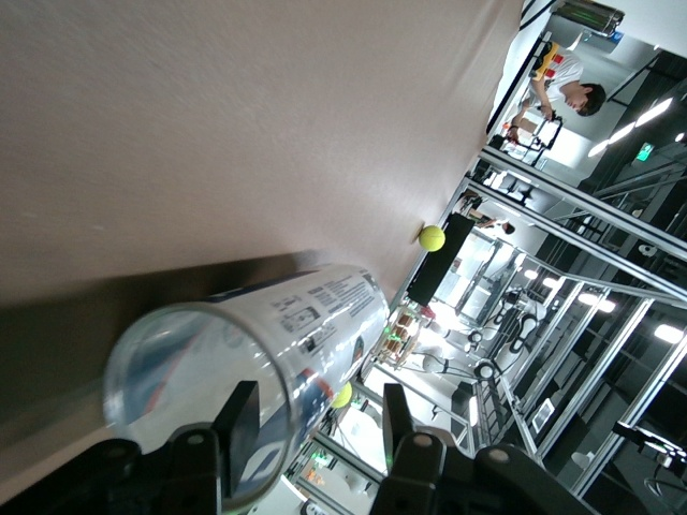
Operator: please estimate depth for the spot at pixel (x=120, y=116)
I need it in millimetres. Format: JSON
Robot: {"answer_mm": 103}
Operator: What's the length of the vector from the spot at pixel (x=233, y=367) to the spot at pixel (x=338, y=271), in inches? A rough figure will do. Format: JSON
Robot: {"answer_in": 3}
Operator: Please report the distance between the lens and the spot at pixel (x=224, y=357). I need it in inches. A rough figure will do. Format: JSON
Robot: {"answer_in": 8}
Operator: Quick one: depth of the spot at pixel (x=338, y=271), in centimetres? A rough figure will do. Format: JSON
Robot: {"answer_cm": 26}
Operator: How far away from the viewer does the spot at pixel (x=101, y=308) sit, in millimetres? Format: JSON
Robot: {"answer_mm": 134}
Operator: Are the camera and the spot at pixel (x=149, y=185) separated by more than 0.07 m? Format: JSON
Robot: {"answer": true}
